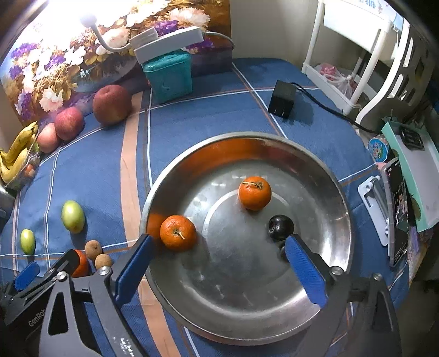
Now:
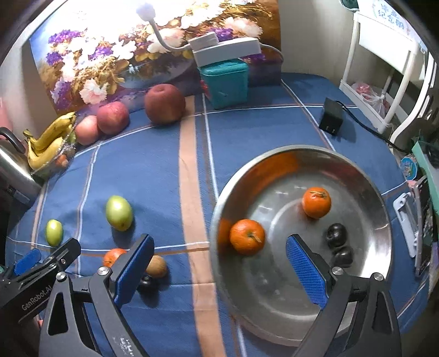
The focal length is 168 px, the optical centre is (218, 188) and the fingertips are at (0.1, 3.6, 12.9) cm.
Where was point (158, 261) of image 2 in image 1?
[104, 259]
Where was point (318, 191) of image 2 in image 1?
[253, 182]
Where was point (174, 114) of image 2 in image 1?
[119, 114]
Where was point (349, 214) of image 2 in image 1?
[300, 203]
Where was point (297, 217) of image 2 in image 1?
[235, 210]
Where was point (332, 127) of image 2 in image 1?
[281, 110]
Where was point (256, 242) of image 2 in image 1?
[181, 239]
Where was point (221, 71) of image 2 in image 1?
[160, 66]
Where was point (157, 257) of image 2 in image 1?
[103, 255]
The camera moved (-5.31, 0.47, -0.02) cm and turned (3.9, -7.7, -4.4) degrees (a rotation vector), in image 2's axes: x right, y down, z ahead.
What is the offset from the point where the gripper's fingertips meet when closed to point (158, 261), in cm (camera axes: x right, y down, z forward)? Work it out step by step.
Match in image 1: (104, 259)
Lens distortion: too large to triangulate
Estimated depth ≈ 16.1 cm
Right of the camera ≈ -6.4 cm
Down from the camera ≈ 7.8 cm
Offset = (right, down, depth) - fingertips = (-6.4, 7.8, 16.1) - (0.1, 3.6, 12.9) = (-6.5, 4.2, 3.2) cm
Would the fingertips close on that exact spot? no
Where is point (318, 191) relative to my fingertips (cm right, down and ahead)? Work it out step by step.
Match in image 1: (253, 182)
Lens distortion: too large to triangulate
Estimated depth ≈ 16.4 cm
Right of the camera ≈ 11.2 cm
Down from the camera ≈ 0.3 cm
Offset = (right, down, depth) - fingertips = (11.2, 0.3, 16.4) - (0.1, 3.6, 12.9) = (11.1, -3.3, 3.5) cm
Would the fingertips close on that exact spot? no
